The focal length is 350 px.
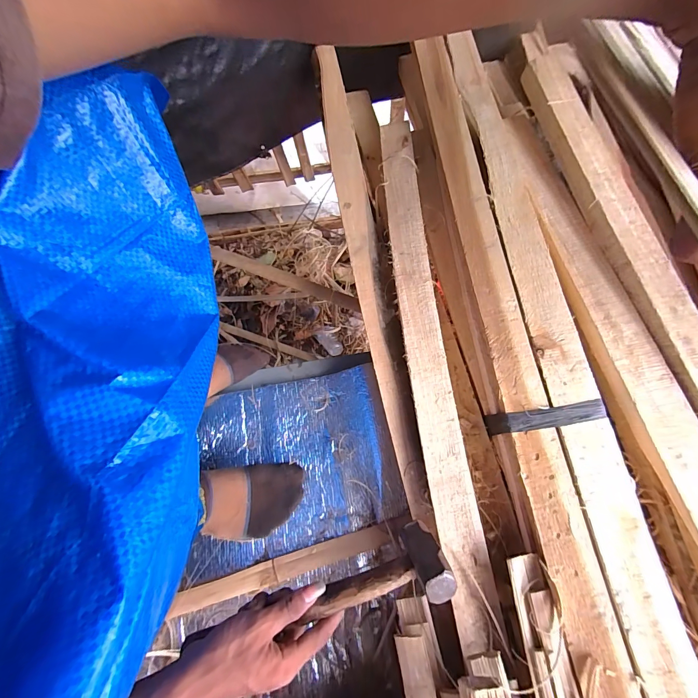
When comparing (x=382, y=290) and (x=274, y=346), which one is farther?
(x=274, y=346)

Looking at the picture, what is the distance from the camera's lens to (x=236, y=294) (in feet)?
3.566

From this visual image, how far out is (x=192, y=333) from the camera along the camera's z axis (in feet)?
0.912

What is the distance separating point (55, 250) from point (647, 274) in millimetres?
557

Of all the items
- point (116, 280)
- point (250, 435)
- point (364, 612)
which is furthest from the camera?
point (250, 435)

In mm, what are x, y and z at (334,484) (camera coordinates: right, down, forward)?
(-20, 200, 521)

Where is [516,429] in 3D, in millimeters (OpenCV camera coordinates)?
(189, 90, 386)

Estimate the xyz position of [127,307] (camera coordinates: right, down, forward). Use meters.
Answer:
(-0.160, -0.030, 0.256)

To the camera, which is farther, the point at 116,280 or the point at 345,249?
the point at 345,249

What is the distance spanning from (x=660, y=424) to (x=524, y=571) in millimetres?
209

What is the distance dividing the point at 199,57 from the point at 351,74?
0.292 meters

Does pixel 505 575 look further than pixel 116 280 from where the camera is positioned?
Yes

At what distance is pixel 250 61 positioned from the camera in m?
0.560

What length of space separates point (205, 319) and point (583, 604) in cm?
44.3

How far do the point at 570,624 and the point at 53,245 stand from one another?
1.750ft

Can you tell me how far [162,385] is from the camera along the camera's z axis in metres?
0.221

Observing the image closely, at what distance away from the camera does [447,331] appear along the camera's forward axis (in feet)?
1.615

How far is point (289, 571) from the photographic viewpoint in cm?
47.3

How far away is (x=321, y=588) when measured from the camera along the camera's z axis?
0.353 m

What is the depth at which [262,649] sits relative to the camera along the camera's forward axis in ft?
1.019

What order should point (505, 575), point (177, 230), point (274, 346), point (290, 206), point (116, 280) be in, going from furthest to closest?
point (290, 206) → point (274, 346) → point (505, 575) → point (177, 230) → point (116, 280)

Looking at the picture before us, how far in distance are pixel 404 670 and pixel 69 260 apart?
1.529ft

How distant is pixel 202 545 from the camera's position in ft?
1.647
